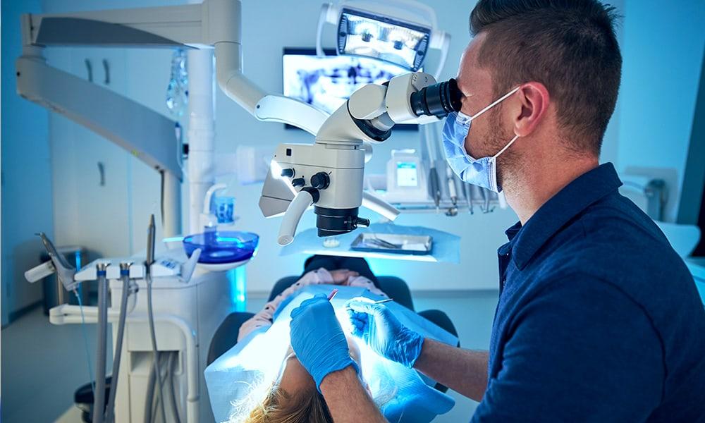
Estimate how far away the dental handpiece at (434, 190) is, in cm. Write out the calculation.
Edge pixels: (433, 166), (436, 208)
Real size ~ 17.9 cm
Size in the image = sqrt((436 - 433)**2 + (208 - 166)**2) = 42 px
Focal length ~ 480 px
Distance = focal length * real size / size in the image = 480 * 17.9 / 42 = 204.6 cm
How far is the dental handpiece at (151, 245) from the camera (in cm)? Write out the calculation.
Edge pixels: (152, 214), (149, 268)
Real size ~ 14.8 cm
Size in the image = sqrt((152 - 149)**2 + (268 - 214)**2) = 54 px
Distance = focal length * real size / size in the image = 480 * 14.8 / 54 = 131.6 cm
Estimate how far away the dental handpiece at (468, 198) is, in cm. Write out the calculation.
Edge pixels: (469, 184), (470, 214)
Real size ~ 12.6 cm
Size in the image = sqrt((470 - 469)**2 + (214 - 184)**2) = 30 px
Distance = focal length * real size / size in the image = 480 * 12.6 / 30 = 201.6 cm
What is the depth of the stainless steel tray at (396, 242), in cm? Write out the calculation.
Edge pixels: (352, 241), (432, 246)
Real size ~ 36.0 cm
Size in the image = sqrt((432 - 352)**2 + (246 - 241)**2) = 80 px
Distance = focal length * real size / size in the image = 480 * 36.0 / 80 = 216.0 cm
